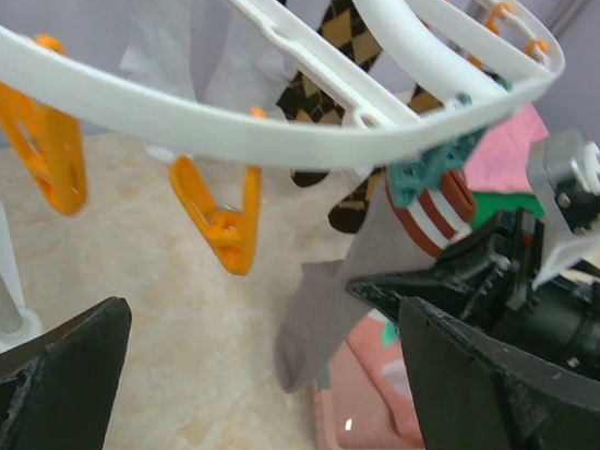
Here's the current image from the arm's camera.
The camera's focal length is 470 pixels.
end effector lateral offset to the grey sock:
Right: 5cm
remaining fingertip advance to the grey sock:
13cm
